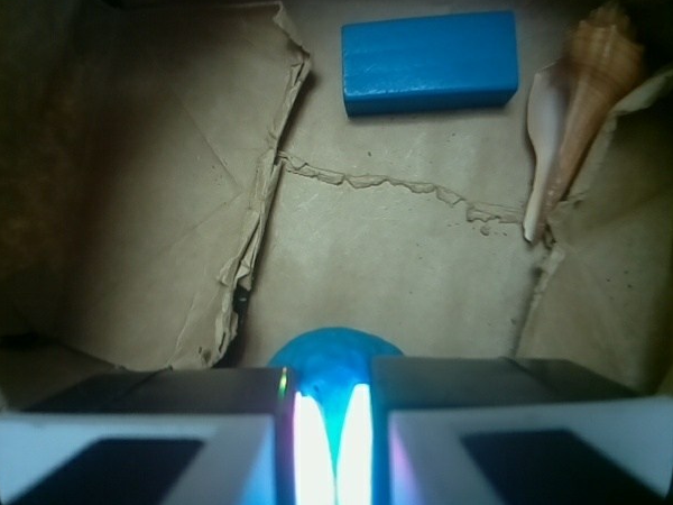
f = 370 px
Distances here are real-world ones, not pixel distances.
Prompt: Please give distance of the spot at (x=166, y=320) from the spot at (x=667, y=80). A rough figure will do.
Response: Roughly 19 cm in a straight line.

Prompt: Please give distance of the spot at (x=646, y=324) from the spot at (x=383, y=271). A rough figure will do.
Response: Roughly 10 cm in a straight line.

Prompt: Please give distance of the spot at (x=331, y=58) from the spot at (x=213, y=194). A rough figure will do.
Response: Roughly 7 cm in a straight line.

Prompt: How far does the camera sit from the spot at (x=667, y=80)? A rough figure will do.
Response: 10 cm.

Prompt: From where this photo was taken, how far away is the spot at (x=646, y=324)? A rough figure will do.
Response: Approximately 13 cm.

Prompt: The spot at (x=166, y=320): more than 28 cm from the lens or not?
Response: No

